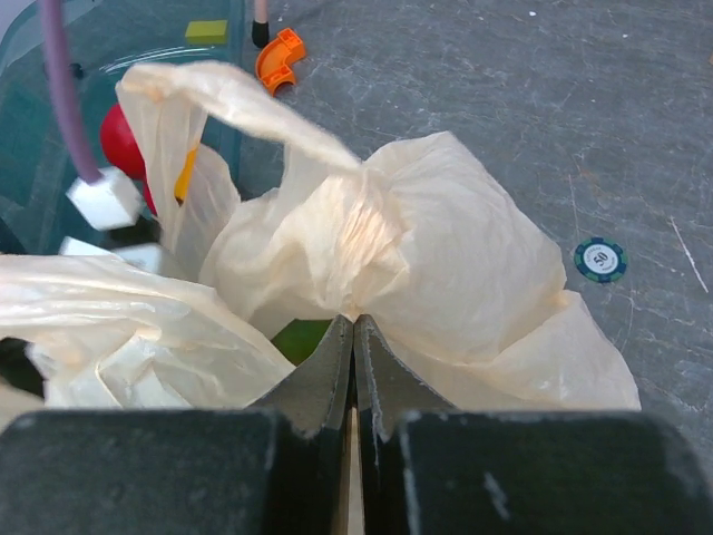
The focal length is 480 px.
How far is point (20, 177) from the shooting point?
465 mm

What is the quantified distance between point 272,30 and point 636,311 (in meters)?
0.483

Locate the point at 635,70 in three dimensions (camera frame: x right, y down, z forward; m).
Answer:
(0.276, -0.195, 0.471)

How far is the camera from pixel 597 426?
0.109ft

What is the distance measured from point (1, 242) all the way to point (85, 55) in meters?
0.254

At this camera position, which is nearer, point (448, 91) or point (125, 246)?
point (125, 246)

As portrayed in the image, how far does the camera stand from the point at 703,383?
13.47 inches

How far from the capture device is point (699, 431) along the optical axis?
1.080 ft

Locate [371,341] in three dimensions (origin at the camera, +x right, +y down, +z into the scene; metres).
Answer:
(0.004, 0.018, 0.116)

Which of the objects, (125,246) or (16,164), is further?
(16,164)

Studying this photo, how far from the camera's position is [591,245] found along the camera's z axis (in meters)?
0.396

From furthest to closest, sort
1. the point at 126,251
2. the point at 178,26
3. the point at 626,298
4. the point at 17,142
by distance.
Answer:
1. the point at 178,26
2. the point at 17,142
3. the point at 626,298
4. the point at 126,251

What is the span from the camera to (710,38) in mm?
476

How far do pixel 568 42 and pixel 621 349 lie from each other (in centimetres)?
32.7

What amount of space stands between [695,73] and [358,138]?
333 mm

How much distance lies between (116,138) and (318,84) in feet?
0.692

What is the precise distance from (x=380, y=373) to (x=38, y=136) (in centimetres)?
54.8

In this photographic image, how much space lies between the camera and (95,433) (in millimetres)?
33

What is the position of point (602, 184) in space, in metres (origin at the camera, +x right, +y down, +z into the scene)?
(0.217, -0.073, 0.422)

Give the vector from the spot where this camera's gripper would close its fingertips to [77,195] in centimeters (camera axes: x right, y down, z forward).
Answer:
(-10.8, -4.6, 3.7)

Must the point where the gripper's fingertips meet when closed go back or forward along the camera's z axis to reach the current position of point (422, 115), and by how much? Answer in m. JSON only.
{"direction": "forward", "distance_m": 0.331}

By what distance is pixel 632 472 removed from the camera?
3.1 centimetres

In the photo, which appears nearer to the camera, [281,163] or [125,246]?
[125,246]

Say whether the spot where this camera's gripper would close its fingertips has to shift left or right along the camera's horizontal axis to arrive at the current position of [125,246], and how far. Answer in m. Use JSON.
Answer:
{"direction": "left", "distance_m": 0.091}

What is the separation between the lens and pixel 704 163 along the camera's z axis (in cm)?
41.7

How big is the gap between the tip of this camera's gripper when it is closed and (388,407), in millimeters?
71

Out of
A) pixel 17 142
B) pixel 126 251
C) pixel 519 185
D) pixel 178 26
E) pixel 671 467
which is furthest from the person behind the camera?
pixel 178 26
